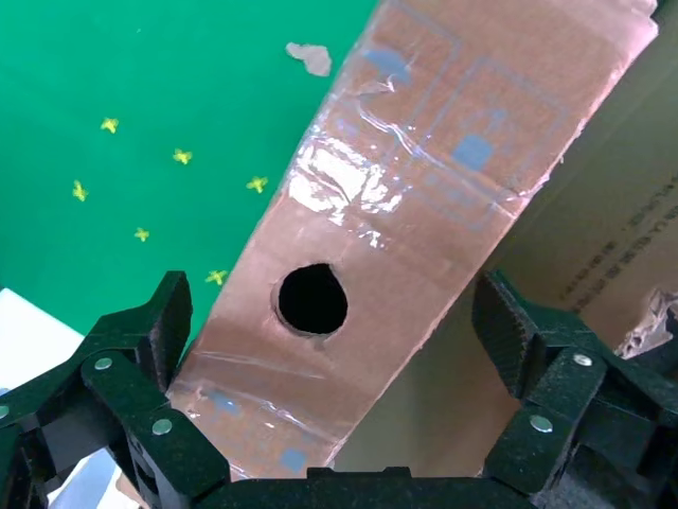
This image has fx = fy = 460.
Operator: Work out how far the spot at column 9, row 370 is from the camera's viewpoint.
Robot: About 43.5 centimetres
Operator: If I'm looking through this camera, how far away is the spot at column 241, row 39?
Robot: About 31.0 centimetres
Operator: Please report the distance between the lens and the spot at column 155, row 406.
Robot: About 8.5 centimetres
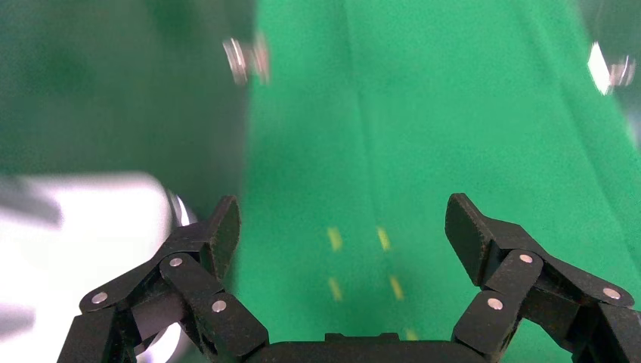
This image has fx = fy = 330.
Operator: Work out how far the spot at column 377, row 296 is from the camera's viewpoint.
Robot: About 38.7 centimetres
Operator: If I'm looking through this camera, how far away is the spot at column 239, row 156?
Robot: About 45.7 centimetres
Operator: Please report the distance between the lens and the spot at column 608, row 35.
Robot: About 51.3 centimetres
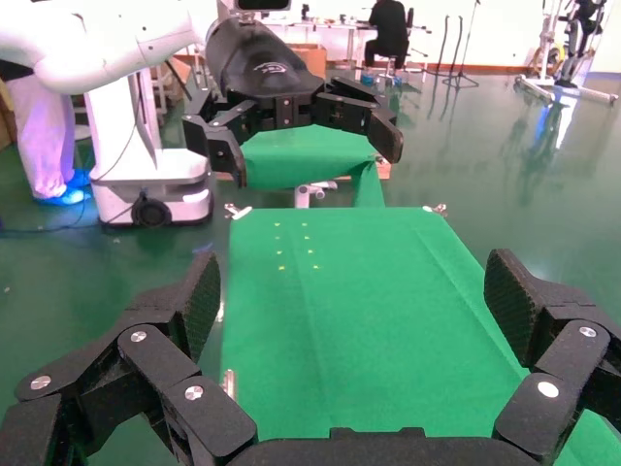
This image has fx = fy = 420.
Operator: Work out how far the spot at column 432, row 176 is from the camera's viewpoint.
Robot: About 273.1 centimetres
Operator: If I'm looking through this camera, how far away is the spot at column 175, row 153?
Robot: About 218.1 centimetres
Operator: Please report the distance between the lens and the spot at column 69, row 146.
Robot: About 210.8 centimetres
